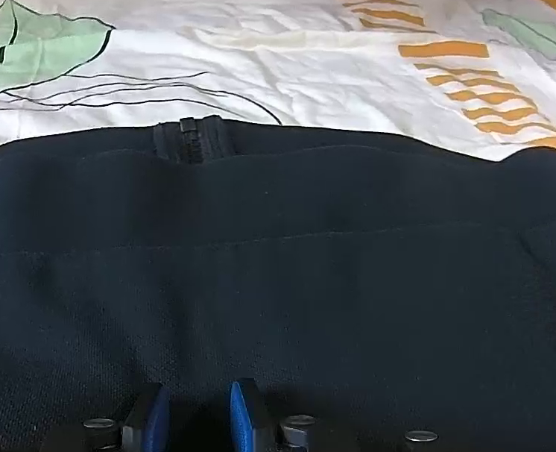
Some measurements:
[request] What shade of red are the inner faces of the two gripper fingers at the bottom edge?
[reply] They aren't red; the inner faces of the gripper fingers are blue.
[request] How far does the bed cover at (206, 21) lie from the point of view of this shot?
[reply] Somewhere near 52.4 centimeters.
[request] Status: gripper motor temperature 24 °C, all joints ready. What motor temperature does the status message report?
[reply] 24 °C
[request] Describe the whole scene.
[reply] A dark garment with a wide band along its top lies spread over a white patterned fabric with green and orange shapes and thin black lines. The tips of a gripper reach in from the bottom of the view.
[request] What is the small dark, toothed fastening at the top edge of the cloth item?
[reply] It is a zipper.
